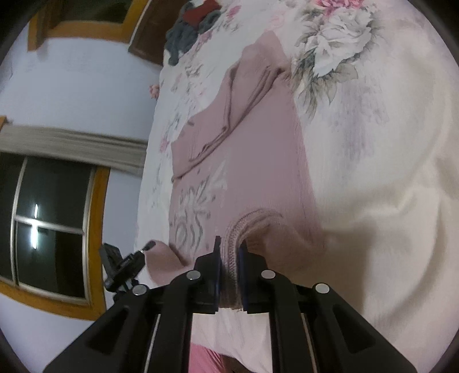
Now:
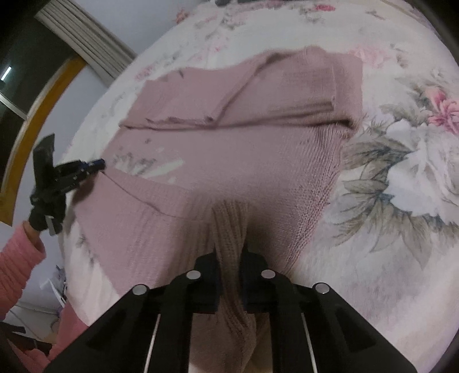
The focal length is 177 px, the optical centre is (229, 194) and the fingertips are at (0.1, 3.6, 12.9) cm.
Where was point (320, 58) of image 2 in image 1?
[252, 51]
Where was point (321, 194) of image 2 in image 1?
[293, 111]
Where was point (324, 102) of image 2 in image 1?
[264, 71]
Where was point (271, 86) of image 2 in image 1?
[241, 88]
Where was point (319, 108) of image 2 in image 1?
[265, 76]
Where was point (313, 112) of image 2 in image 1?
[264, 81]
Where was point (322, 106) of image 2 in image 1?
[265, 74]
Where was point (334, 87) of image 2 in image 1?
[265, 60]
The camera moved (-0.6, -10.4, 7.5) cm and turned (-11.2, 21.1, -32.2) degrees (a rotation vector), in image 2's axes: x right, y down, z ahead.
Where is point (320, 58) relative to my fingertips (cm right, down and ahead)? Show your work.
In image 1: (252, 51)
Lens distortion: too large to triangulate
Depth by eye ~ 16.5 cm
Right of the camera ~ 12.7 cm
Down from the camera ~ -18.8 cm
From the fingertips = (right, down, depth) - fingertips = (12.7, -18.8, 16.5) - (0.1, 3.6, 12.9) = (12.6, -22.4, 3.6) cm
Would the fingertips close on that exact spot? no
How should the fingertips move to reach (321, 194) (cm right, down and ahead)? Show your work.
In image 1: (293, 111)
Lens distortion: too large to triangulate
Depth by eye ~ 11.7 cm
Right of the camera ~ 6.7 cm
Down from the camera ~ 0.0 cm
From the fingertips = (right, down, depth) - fingertips = (6.7, 0.0, 11.7) - (0.1, 3.6, 12.9) = (6.6, -3.6, -1.2) cm
Would the fingertips close on that exact spot? no
